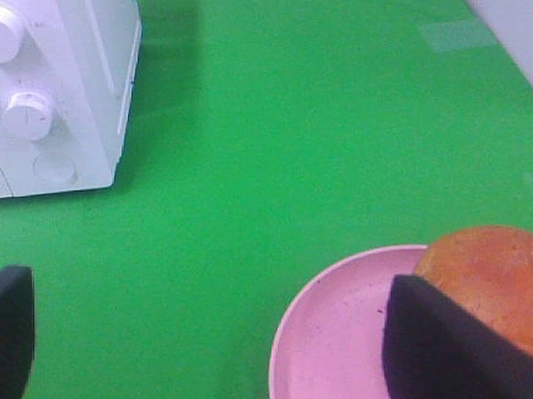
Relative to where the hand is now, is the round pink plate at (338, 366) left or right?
right
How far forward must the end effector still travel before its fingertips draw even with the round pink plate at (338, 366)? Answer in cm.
21.7
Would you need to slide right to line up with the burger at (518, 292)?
Yes
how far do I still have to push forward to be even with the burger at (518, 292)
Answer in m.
0.147
